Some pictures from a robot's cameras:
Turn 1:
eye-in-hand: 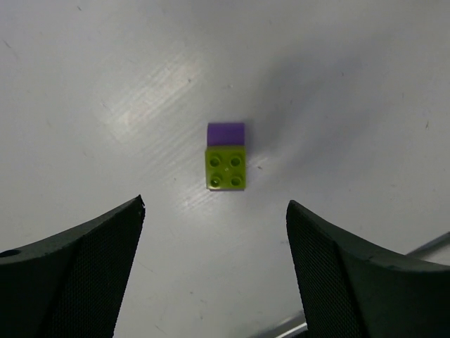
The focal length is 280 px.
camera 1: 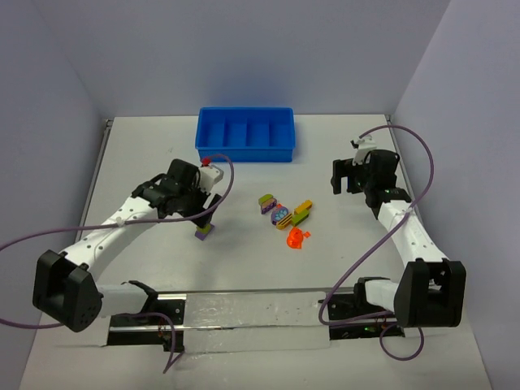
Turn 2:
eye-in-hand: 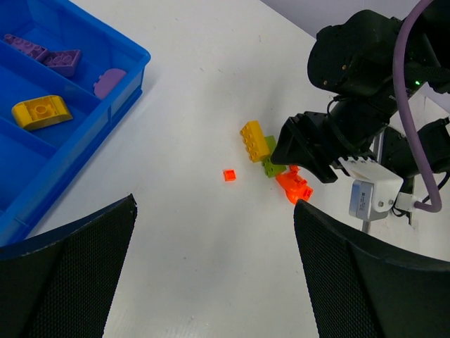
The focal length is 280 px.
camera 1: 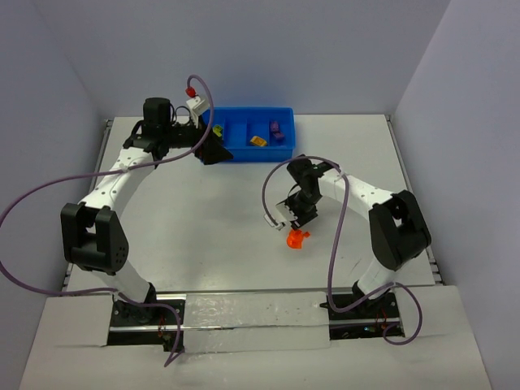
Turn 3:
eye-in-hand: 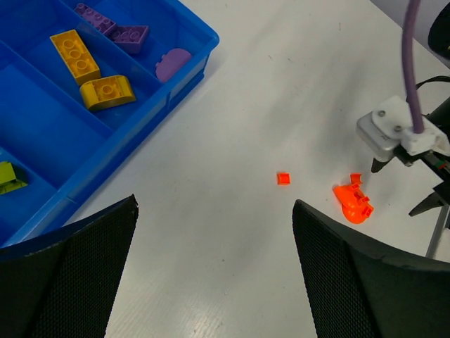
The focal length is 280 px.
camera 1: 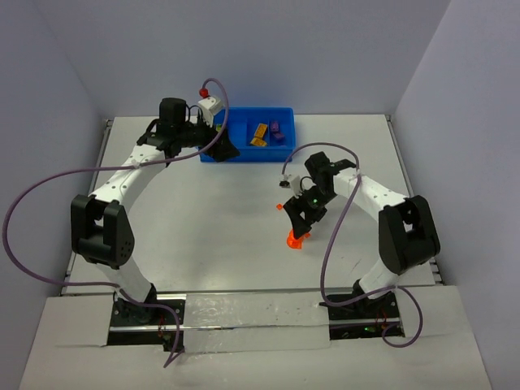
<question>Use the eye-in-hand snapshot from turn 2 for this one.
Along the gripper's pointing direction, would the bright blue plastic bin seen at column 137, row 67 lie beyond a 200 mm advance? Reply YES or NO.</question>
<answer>YES.</answer>
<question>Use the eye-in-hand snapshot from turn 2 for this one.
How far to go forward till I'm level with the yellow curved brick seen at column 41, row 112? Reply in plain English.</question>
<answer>204 mm or so.</answer>
